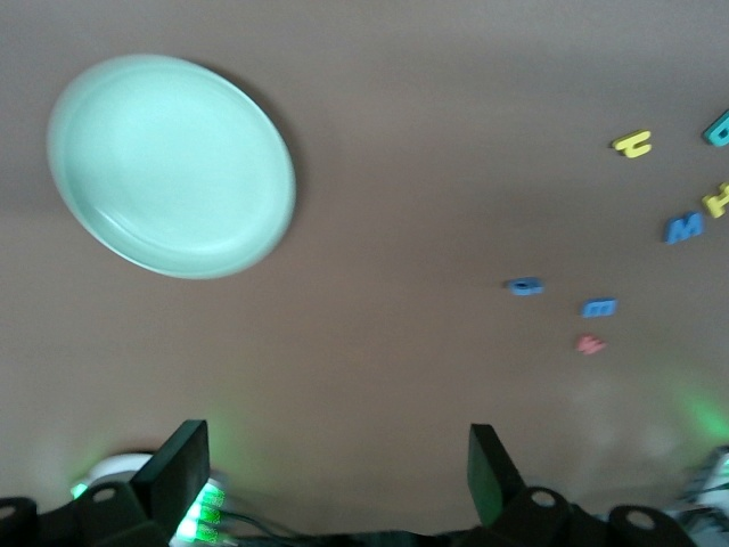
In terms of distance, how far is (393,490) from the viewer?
0.72 m

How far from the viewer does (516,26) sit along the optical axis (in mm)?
373

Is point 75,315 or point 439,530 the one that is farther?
point 439,530

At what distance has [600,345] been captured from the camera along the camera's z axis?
1.930 ft

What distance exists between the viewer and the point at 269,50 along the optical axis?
0.36m

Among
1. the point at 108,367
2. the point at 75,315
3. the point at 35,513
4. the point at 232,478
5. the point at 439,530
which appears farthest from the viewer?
the point at 439,530

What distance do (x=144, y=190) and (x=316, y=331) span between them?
9.34 inches

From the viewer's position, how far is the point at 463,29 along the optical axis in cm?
36.9

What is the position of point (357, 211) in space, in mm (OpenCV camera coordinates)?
(-11, -68, 449)

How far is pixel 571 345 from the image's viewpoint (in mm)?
589

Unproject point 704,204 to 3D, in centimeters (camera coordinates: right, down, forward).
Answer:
(37.7, -8.3, 49.0)

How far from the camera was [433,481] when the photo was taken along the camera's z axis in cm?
72.2

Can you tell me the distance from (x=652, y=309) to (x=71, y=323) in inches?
27.70

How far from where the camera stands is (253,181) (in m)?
0.41

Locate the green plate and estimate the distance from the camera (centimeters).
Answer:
(172, 165), 40.1 centimeters

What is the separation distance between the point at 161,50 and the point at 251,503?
65.0 cm

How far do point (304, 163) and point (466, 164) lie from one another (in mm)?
158

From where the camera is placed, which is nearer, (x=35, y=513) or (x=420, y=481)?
(x=35, y=513)
